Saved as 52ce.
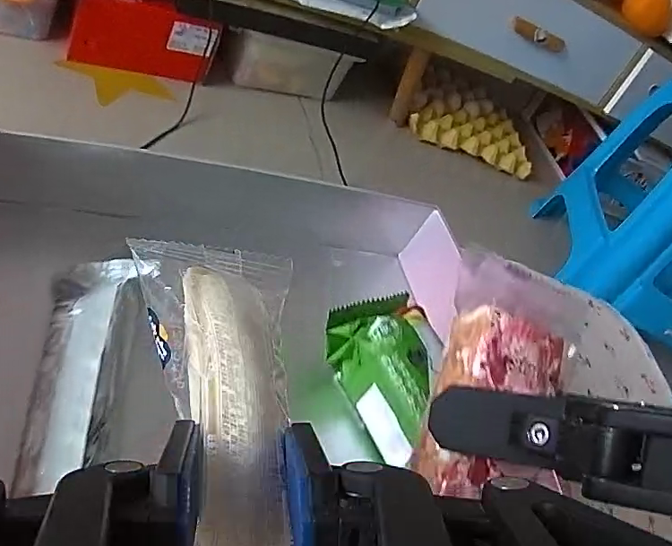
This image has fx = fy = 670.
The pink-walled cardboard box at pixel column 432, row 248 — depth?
12.5 inches.
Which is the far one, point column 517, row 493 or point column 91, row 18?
Point column 91, row 18.
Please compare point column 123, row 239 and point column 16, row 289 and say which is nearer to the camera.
Point column 16, row 289.
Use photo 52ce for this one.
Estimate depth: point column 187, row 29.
30.6 inches.
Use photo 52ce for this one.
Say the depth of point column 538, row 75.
36.8 inches.
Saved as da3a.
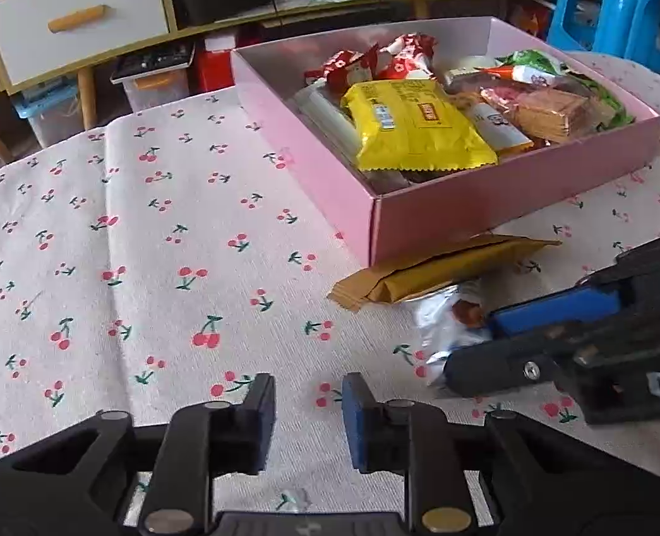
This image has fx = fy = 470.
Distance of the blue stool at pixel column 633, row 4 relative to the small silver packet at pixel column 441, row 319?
32.0 inches.
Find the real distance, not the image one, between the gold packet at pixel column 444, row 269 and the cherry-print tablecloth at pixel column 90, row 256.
5.9 inches.
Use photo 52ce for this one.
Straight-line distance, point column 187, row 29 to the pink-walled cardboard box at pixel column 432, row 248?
23.2 inches.
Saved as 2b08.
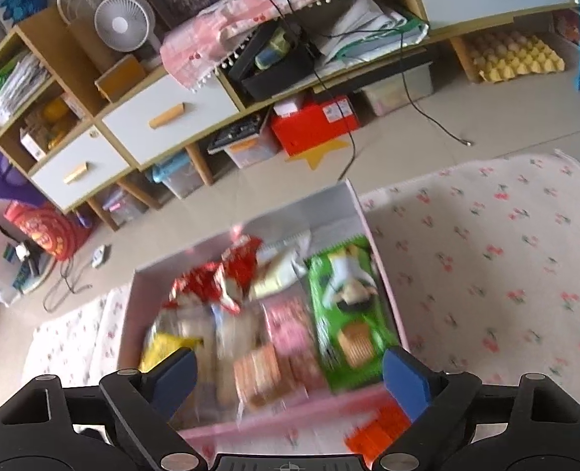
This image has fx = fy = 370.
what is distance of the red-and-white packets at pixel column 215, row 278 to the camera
13.4 inches.
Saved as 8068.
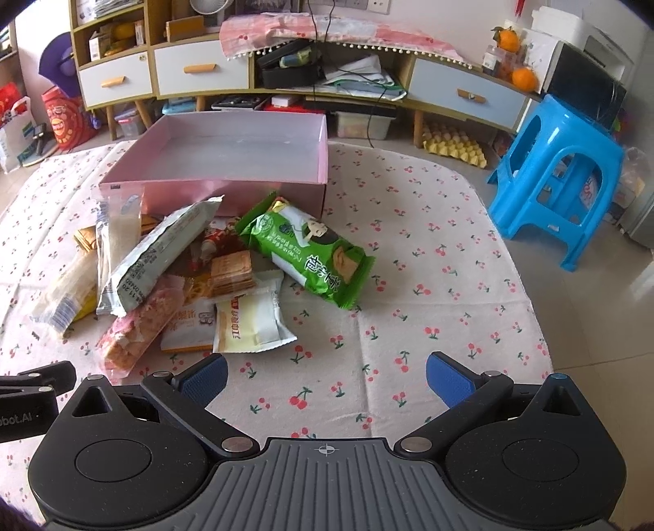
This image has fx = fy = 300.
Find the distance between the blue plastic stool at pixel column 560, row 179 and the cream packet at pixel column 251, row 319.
47.6 inches.
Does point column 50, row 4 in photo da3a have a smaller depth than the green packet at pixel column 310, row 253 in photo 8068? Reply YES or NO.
NO.
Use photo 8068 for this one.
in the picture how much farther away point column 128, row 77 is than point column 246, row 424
22.0 inches.
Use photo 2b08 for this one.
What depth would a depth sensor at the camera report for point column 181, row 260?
14.5 inches.
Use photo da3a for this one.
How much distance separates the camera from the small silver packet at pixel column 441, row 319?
5.9 inches.
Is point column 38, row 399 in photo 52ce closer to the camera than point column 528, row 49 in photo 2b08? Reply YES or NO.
YES.
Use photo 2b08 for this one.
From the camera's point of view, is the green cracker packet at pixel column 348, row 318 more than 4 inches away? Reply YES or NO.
YES.
